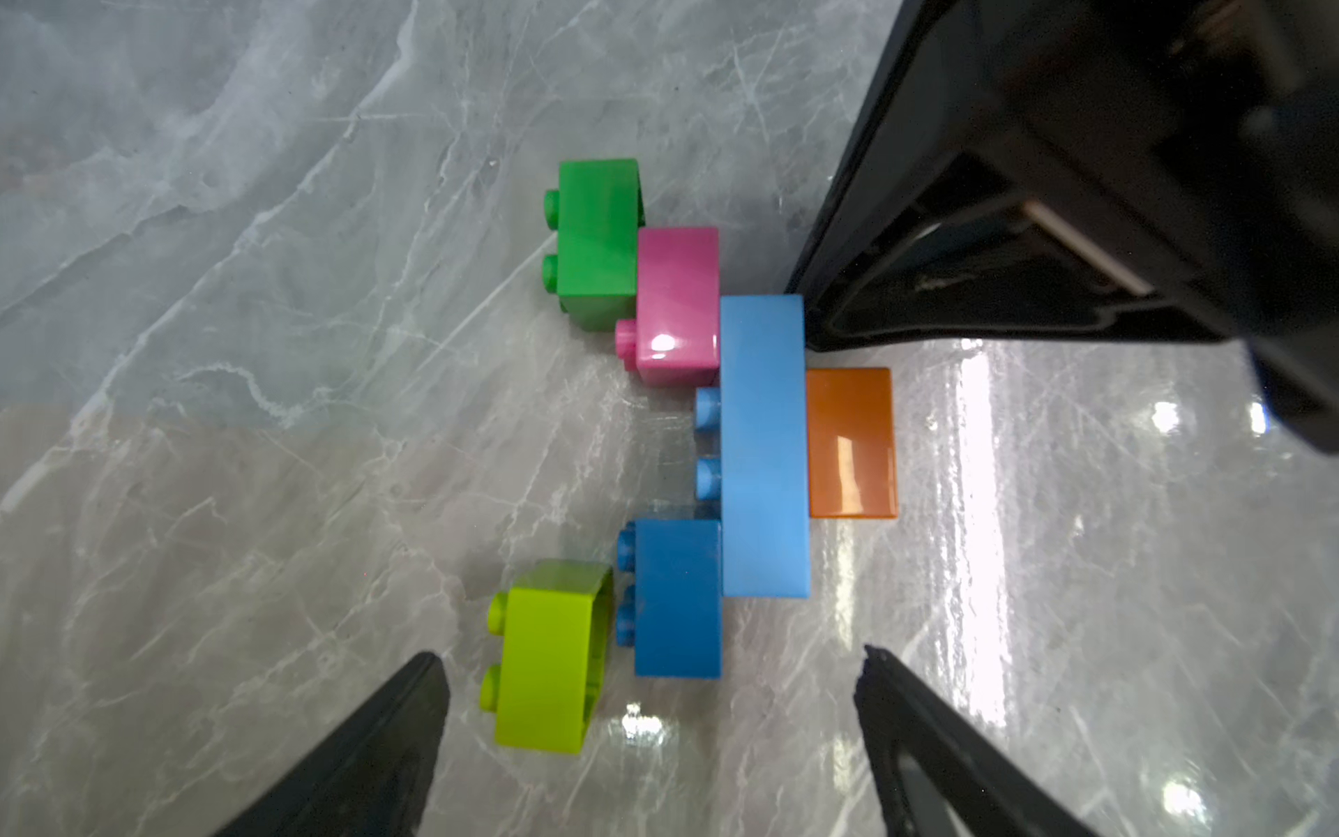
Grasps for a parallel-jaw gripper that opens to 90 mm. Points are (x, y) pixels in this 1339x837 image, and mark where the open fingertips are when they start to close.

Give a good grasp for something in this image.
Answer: [[527, 778], [561, 486]]

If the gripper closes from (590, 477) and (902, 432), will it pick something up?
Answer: Yes

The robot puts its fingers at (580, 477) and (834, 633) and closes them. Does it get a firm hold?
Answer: Yes

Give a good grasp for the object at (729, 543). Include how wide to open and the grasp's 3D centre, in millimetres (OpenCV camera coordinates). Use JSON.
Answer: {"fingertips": [[601, 425], [882, 351]], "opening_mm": 80, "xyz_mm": [24, -6, 130]}

